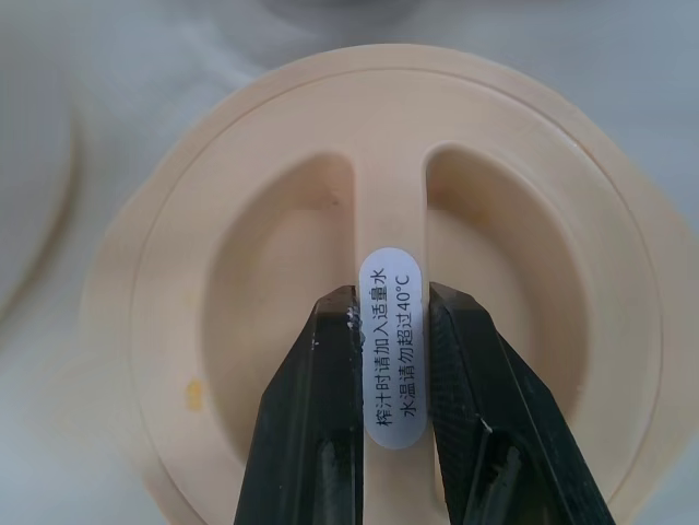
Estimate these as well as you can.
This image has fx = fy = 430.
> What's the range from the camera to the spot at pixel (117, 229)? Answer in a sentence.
The depth is 10.5 cm.
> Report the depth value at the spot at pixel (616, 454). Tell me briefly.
Estimated at 9.2 cm.
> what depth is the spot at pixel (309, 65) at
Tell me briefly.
11.2 cm from the camera.
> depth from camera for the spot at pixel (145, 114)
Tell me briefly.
Somewhere near 13.5 cm.
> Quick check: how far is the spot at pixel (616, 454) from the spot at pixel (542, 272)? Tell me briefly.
approx 4.4 cm
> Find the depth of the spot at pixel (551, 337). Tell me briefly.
Close to 10.5 cm.
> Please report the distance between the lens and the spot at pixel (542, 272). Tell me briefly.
Approximately 10.8 cm.
